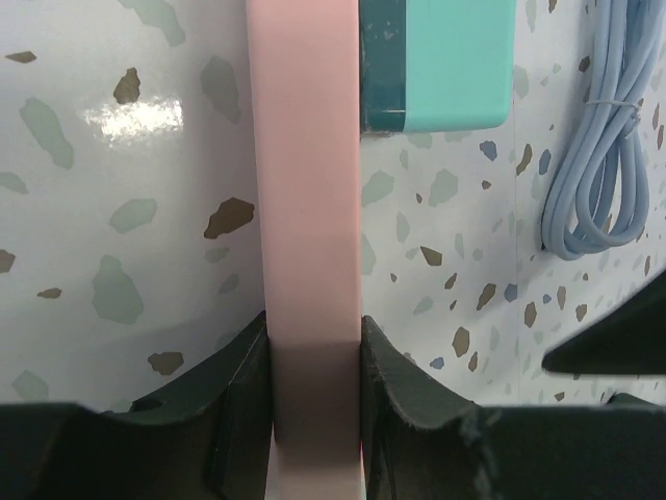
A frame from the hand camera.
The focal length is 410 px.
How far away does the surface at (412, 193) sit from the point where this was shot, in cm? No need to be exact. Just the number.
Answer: 18
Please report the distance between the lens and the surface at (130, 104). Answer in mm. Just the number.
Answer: 114
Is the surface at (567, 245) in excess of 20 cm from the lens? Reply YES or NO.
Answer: YES.
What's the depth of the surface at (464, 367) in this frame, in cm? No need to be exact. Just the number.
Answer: 24
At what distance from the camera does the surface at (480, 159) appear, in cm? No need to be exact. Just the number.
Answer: 21
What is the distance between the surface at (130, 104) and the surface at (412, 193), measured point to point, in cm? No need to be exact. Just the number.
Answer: 12
